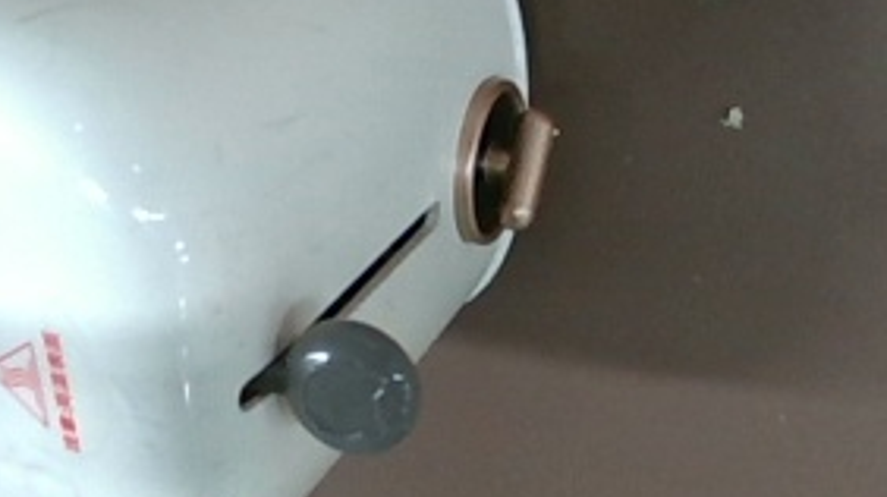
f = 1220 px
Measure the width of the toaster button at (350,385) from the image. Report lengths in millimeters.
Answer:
about 26 millimeters
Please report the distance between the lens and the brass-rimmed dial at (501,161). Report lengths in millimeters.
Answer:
about 285 millimeters
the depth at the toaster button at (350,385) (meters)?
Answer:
about 0.199 meters
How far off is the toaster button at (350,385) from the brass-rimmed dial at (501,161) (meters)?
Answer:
about 0.100 meters
